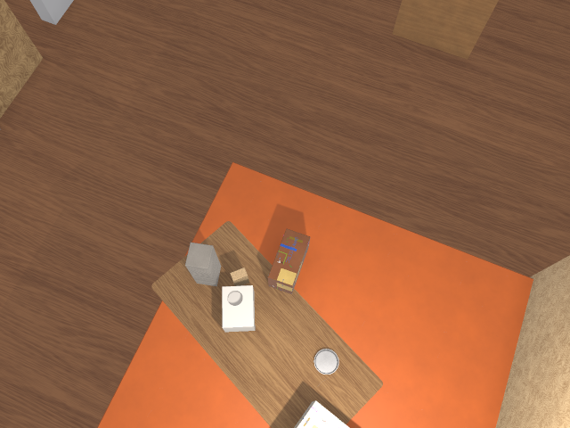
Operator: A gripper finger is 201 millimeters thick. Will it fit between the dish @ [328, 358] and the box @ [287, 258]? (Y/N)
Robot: N
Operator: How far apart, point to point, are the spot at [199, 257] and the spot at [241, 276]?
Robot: 114 millimeters
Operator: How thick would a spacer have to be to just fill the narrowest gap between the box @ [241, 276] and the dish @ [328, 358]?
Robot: 204 millimeters
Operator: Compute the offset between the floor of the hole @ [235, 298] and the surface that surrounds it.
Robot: 12 millimeters
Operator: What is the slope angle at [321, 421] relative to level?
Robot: 0°
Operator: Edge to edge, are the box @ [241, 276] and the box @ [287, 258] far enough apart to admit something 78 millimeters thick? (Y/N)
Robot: N
